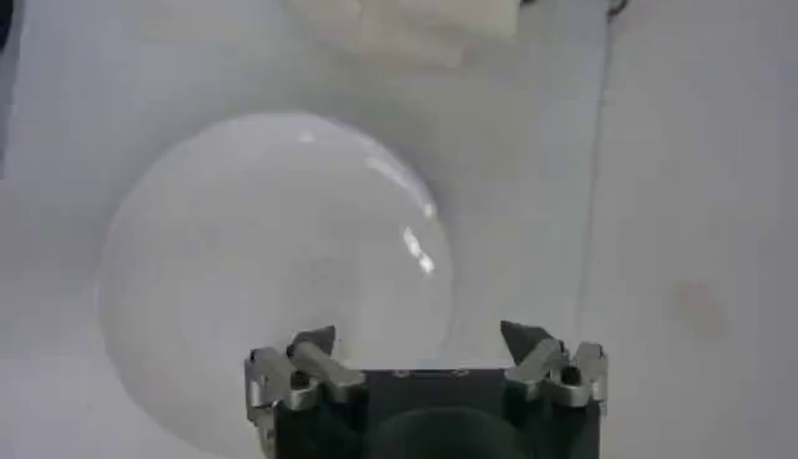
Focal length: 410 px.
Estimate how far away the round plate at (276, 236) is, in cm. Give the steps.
True size ≈ 30.5 cm
Edge pixels: (112, 361), (421, 185)
Size in pixels = √((421 - 112)² + (361 - 185)²) = 356 px
Distance = focal length × true size / size in pixels = 410 × 30.5 / 356 = 35.1 cm
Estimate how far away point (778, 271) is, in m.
0.319
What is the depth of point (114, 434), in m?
0.335
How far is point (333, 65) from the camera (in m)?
0.399
